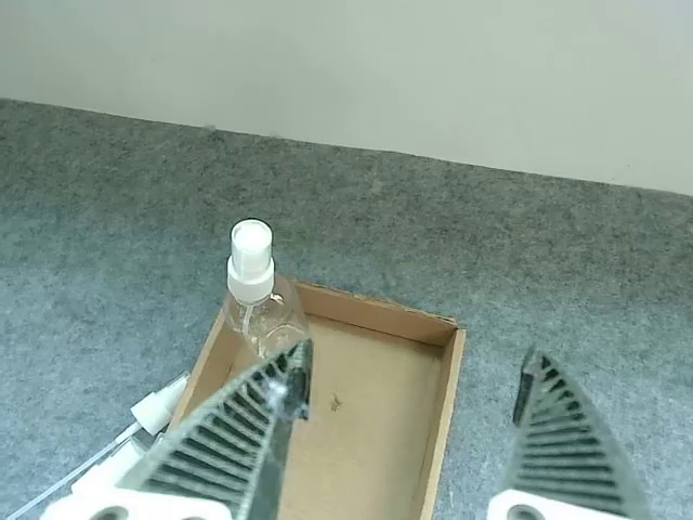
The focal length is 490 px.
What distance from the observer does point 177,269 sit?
37.6 cm

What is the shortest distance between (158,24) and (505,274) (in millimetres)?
313

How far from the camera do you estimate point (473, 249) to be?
37.3 centimetres

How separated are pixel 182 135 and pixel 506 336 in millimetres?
325

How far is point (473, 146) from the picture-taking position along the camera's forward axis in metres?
0.393

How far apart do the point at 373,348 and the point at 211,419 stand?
0.812 feet

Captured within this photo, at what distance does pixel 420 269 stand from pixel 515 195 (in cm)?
10.3

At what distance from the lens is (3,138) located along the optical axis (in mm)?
447

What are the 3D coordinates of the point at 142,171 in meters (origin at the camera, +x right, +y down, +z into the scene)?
(-0.186, -0.076, 0.421)

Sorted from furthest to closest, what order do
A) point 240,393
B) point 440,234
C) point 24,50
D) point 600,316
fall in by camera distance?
point 24,50 > point 440,234 > point 600,316 > point 240,393

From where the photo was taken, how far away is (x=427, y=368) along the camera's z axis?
1.081 ft

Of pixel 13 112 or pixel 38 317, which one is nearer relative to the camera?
pixel 38 317

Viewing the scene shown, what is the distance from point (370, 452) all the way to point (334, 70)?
0.266m

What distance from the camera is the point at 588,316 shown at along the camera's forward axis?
344 mm

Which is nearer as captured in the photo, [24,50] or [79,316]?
[79,316]

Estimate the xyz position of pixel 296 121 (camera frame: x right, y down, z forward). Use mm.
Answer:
(-53, -118, 414)

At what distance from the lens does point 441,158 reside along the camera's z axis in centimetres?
41.4

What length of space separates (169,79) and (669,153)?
391mm

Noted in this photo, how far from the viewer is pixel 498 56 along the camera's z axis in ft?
1.045

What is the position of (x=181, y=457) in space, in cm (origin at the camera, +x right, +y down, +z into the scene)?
(-3.1, 3.5, 8.6)

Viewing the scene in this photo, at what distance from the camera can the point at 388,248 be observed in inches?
14.82

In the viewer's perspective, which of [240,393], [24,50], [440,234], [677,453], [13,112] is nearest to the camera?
[240,393]

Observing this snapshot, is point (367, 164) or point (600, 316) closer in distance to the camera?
point (600, 316)
